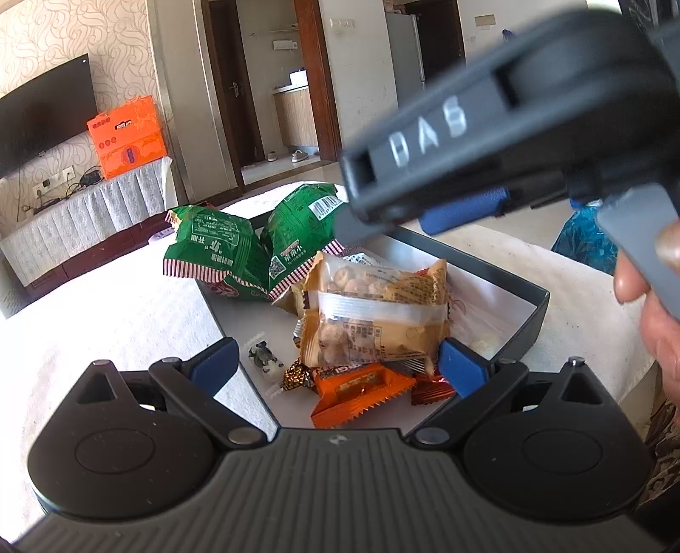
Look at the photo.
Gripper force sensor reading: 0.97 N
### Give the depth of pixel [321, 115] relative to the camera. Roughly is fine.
roughly 103 in

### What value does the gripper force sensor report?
The reading is 0.97 N.

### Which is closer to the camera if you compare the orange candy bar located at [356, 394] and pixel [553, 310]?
the orange candy bar located at [356, 394]

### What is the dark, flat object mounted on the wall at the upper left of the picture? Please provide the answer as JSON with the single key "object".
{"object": "television"}

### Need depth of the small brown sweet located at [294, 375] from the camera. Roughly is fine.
roughly 7 in

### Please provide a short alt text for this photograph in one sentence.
A robotic gripper is positioned in front of a tray of packaged snacks on a white-covered surface.

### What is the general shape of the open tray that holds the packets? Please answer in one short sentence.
The tray is rectangular with raised sides.

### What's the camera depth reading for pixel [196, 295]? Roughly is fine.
roughly 12 in

